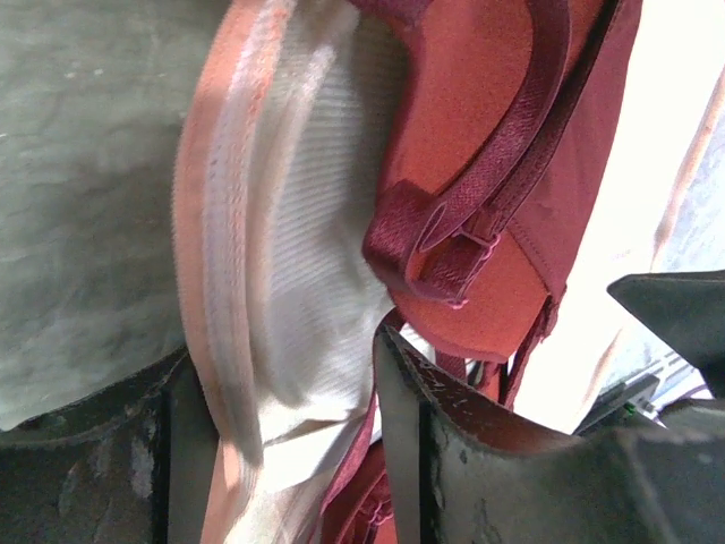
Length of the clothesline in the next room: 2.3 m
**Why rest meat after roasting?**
Resting helps the meat hold on to its juices when it is cut.

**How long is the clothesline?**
2.3 m

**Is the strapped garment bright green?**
No, it's red and maroon.

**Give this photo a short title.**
Gripper Over Red Strapped Garment

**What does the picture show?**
Black gripper fingers reach toward a red and maroon garment with straps, lying on pale fabric with pinkish-orange edging beside a grey surface.

**Report the depth difference of the point at (x=717, y=376) with respect to the bra at (x=477, y=170). I need it in centimetres. Number only.**
12.4

